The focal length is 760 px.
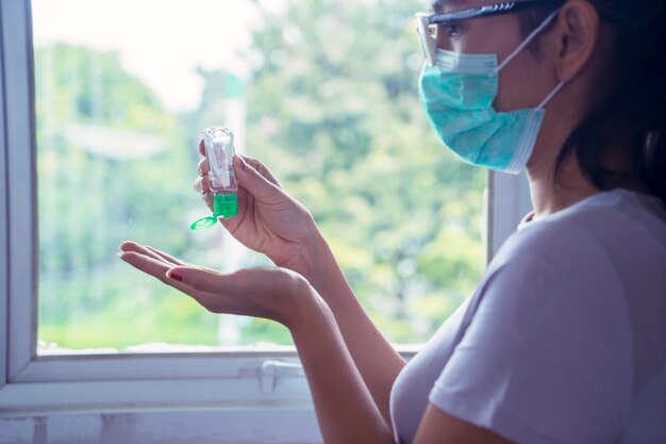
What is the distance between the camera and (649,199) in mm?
902

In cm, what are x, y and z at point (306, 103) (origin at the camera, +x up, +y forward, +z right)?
(39, 250, -9)

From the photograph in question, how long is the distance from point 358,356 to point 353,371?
9.7 inches

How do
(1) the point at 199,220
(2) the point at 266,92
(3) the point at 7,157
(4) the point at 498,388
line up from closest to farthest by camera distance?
(4) the point at 498,388 < (1) the point at 199,220 < (3) the point at 7,157 < (2) the point at 266,92

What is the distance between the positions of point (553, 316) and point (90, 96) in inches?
46.8

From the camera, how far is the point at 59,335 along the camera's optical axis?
1.54m

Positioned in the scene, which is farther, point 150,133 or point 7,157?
point 150,133

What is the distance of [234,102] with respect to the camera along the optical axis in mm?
1950

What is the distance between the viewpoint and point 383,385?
1.17m

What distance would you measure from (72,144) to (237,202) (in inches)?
23.3

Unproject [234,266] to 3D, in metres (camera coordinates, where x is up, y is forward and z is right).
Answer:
(-0.12, 1.97, -0.25)

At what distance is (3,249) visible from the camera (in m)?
1.40

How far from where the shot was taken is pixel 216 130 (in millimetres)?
1140

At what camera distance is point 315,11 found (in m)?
2.07

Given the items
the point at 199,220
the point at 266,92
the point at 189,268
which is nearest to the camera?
the point at 189,268

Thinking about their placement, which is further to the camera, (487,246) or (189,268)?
(487,246)

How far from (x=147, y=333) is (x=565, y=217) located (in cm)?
121

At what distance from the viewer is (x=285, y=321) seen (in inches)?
37.2

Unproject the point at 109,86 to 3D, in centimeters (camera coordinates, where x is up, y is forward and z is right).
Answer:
(29, 163, -48)

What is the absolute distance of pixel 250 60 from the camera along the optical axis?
1890 millimetres

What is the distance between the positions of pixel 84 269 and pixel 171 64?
1.65ft

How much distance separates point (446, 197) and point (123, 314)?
106 cm

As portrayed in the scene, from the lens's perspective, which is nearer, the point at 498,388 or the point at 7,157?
the point at 498,388
